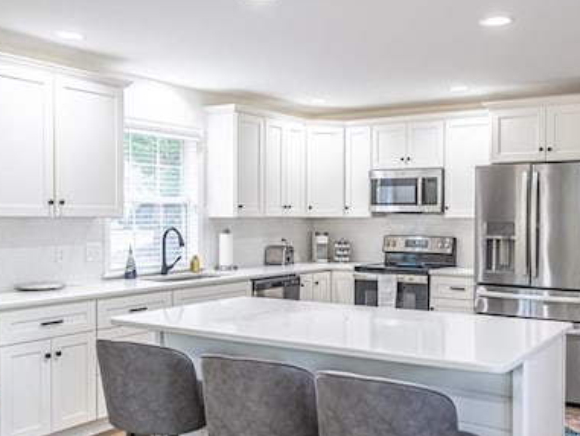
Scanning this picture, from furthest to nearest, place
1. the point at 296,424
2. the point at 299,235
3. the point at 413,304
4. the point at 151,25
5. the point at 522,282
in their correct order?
the point at 299,235, the point at 413,304, the point at 522,282, the point at 151,25, the point at 296,424

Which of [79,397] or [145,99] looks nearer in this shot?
[79,397]

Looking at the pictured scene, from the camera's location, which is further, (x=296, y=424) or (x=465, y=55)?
(x=465, y=55)

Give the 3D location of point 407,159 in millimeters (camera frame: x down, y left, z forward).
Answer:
(-560, -1123, 6092)

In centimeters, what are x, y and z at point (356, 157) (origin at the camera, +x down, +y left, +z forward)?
(-60, -68, 645)

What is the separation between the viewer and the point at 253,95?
5.95 m

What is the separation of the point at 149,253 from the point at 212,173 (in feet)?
2.96

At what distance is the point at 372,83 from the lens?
5.23 m

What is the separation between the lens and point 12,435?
3.79 meters

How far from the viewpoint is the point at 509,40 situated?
3.81m

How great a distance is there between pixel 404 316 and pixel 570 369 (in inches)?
85.1

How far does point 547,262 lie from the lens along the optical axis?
4578mm

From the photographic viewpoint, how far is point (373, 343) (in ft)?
7.82

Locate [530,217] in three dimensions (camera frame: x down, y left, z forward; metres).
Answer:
(-0.01, -1.80, 4.65)

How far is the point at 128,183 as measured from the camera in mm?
5190

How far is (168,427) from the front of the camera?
8.70 ft

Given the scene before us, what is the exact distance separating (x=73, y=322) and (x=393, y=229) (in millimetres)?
3426

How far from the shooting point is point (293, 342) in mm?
2506

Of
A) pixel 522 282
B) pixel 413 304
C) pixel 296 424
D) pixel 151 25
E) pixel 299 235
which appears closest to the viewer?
pixel 296 424

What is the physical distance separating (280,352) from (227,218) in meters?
3.13

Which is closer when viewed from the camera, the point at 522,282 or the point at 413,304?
the point at 522,282

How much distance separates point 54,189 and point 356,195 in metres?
3.05

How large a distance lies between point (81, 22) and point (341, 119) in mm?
3512
